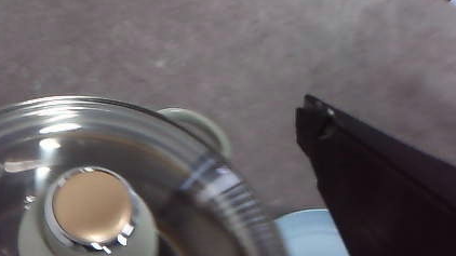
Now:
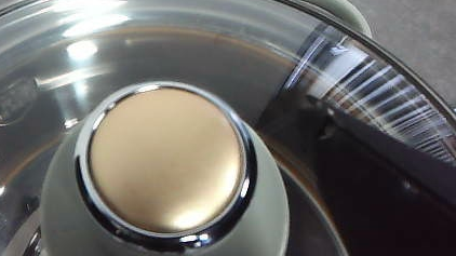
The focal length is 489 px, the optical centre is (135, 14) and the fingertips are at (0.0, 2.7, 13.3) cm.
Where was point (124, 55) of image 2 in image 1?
[72, 152]
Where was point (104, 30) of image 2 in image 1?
[60, 133]
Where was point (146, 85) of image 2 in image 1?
[87, 168]
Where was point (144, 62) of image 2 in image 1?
[84, 156]
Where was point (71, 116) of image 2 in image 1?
[30, 193]
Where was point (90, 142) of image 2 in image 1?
[55, 196]
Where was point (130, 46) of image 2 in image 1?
[76, 146]
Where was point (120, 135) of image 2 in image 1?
[71, 193]
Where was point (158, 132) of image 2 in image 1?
[91, 193]
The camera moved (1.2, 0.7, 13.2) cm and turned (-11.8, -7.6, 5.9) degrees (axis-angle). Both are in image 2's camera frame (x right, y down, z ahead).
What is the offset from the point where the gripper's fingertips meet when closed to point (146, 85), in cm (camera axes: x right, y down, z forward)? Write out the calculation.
Match in image 1: (87, 168)
Lens distortion: small
Without the rotation = (87, 168) rotated by (11.8, 7.6, -5.9) degrees = (163, 63)
Disparity in y = 63 - 85 = -22 px
Pixels from centre = 63 - 14 = 49 px
Depth = (focal length * move down - pixels from centre * move ahead) / disparity = (489 * 0.7 - 49 * 13.2) / (-22) = (342.3 - 646.8) / (-22) = -304.5 / (-22) = 13.8 cm
Right of the camera = (x - centre x) * depth / focal length = (146 - 135) * 13.8 / 489 = 0.3 cm
Down from the camera = (y - centre y) * depth / focal length = (85 - 14) * 13.8 / 489 = 2.0 cm
Offset = (right, down, depth) - fingertips = (0.3, 2.0, 13.8) - (0.0, 2.7, 13.3) = (0.3, -0.7, 0.5) cm
Between the fingers? maybe
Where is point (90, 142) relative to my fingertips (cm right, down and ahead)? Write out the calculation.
Match in image 1: (55, 196)
Lens distortion: small
Without the rotation = (55, 196) rotated by (11.8, 7.6, -5.9) degrees = (136, 90)
Disparity in y = 90 - 142 = -52 px
Pixels from centre = 90 - 14 = 76 px
Depth = (focal length * move down - pixels from centre * move ahead) / disparity = (489 * 0.7 - 76 * 13.2) / (-52) = (342.3 - 1003.2) / (-52) = -660.9 / (-52) = 12.7 cm
Right of the camera = (x - centre x) * depth / focal length = (90 - 135) * 12.7 / 489 = -1.2 cm
Down from the camera = (y - centre y) * depth / focal length = (142 - 14) * 12.7 / 489 = 3.3 cm
Offset = (right, down, depth) - fingertips = (-1.2, 3.3, 12.7) - (0.0, 2.7, 13.3) = (-1.2, 0.6, -0.6) cm
Between the fingers? yes
